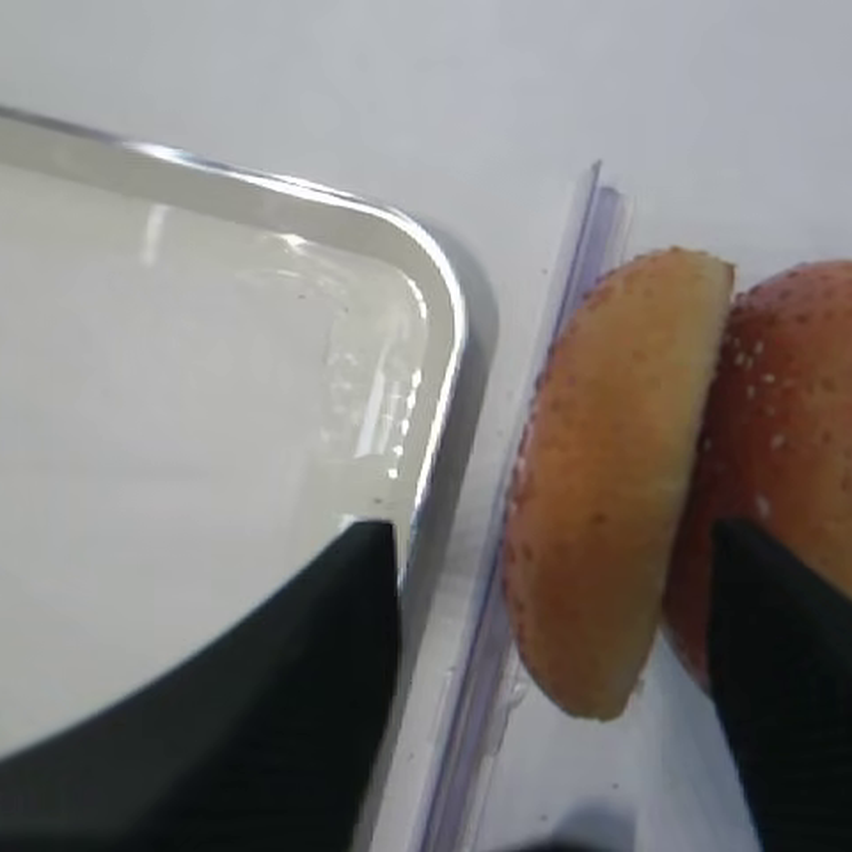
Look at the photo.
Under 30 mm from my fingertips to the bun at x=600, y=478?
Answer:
yes
